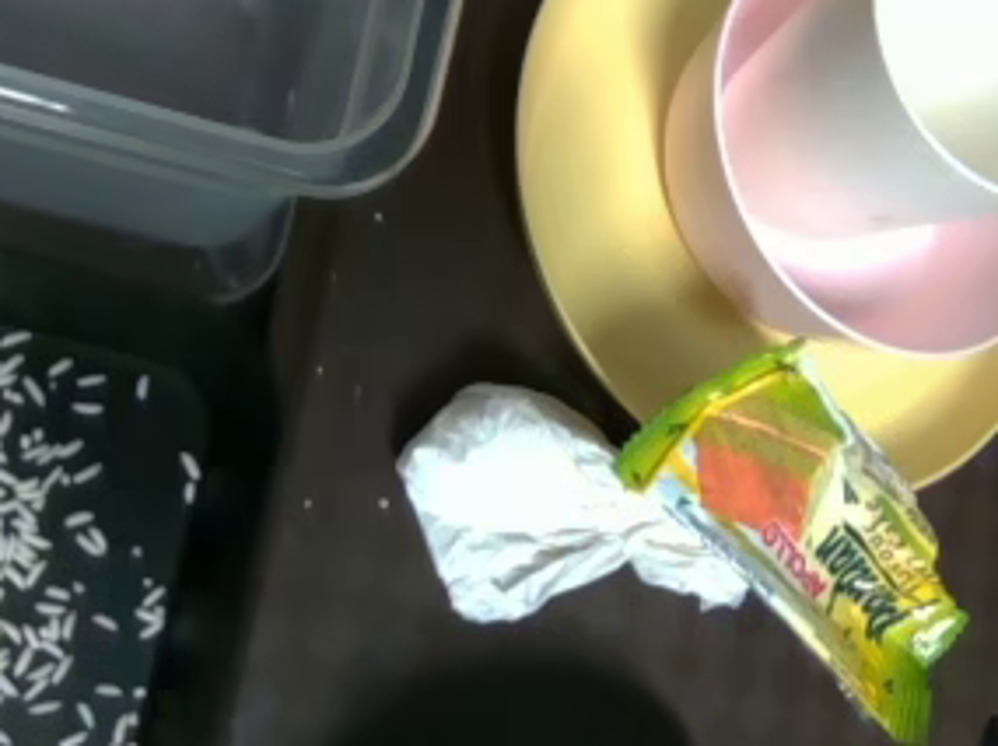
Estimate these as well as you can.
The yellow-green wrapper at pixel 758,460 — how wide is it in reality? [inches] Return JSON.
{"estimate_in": 1.8}
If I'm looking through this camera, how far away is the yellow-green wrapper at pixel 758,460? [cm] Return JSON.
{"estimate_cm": 27.9}
